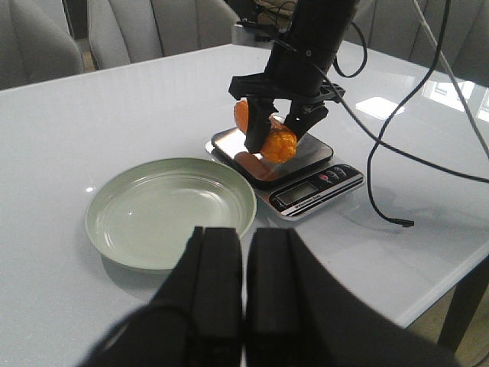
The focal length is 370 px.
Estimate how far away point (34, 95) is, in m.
0.759
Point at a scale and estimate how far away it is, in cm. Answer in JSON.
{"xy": [298, 186], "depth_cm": 47.9}
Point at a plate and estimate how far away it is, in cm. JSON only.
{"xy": [141, 218], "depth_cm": 45.2}
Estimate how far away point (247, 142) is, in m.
0.457
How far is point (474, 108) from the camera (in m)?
0.726
